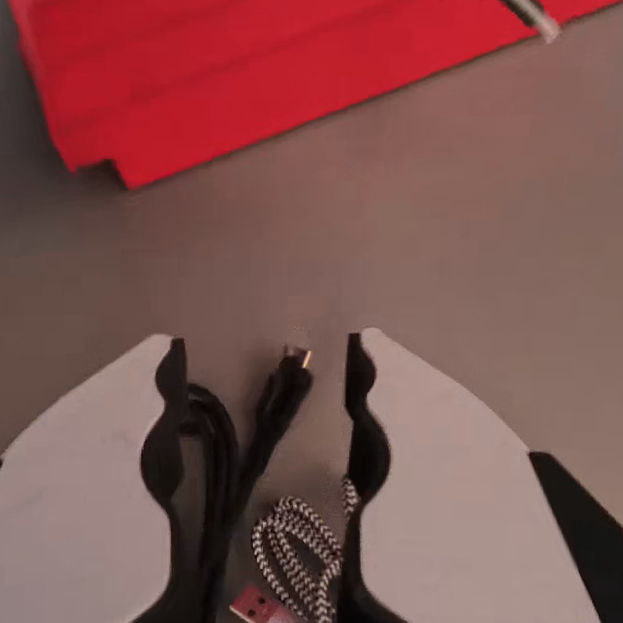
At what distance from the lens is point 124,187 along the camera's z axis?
0.297m

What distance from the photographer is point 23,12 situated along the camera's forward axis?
0.275 meters

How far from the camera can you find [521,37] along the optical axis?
32.1 centimetres

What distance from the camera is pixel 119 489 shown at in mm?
84

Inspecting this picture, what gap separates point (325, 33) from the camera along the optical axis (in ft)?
0.867

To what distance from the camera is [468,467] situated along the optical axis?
0.092 m

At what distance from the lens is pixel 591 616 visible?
6.9 centimetres
